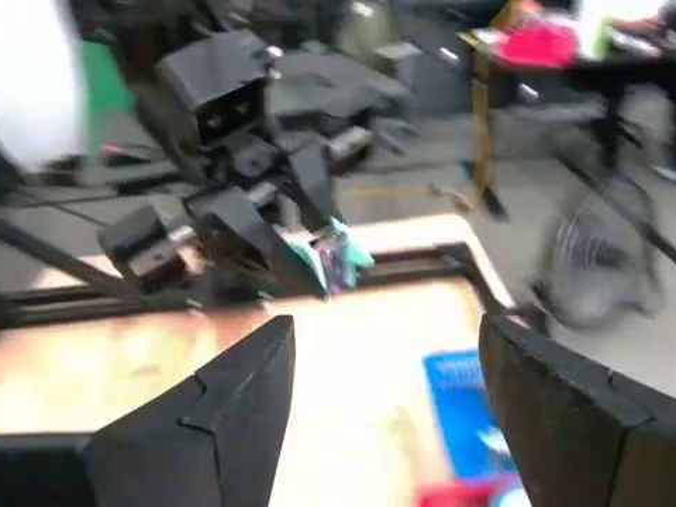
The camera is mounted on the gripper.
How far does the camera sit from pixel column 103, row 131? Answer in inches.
50.1 in
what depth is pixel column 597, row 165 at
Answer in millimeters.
3001 mm
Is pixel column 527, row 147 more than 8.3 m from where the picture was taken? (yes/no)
No
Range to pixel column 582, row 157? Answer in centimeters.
314.1 cm
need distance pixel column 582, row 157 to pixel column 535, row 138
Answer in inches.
17.7 in
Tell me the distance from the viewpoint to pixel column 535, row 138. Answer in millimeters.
3492 mm
